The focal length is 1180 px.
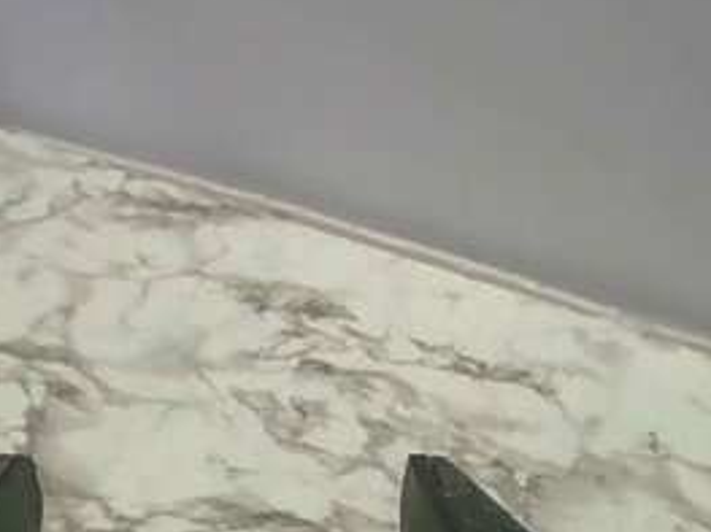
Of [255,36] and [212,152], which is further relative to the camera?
[212,152]

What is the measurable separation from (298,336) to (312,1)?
0.217m

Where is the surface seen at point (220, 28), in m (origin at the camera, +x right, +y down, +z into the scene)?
(-0.096, -0.165, 0.824)

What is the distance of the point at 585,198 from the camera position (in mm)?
747

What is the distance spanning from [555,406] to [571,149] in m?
0.156

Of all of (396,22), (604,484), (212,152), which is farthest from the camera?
(212,152)

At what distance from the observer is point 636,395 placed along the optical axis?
71.9 centimetres

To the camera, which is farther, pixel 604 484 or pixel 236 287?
pixel 236 287

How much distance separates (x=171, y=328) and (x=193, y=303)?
1.08 inches

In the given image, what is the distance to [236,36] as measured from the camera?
2.691 ft

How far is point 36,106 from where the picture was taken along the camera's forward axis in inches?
39.10

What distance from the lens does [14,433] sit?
2.391 feet

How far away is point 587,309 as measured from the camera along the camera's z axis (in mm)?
782

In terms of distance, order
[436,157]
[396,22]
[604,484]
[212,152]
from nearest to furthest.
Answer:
1. [604,484]
2. [396,22]
3. [436,157]
4. [212,152]

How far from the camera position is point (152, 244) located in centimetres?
86.7

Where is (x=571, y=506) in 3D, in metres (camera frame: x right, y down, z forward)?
(0.119, 0.134, 0.657)

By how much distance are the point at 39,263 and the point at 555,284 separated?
37.4 cm

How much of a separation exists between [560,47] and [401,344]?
0.692ft

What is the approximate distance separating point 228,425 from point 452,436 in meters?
0.138

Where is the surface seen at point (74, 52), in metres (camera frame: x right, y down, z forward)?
(-0.223, -0.168, 0.924)

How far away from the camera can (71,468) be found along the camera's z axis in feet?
2.302

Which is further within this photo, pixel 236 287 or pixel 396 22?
pixel 236 287

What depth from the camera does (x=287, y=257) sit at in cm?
84.4
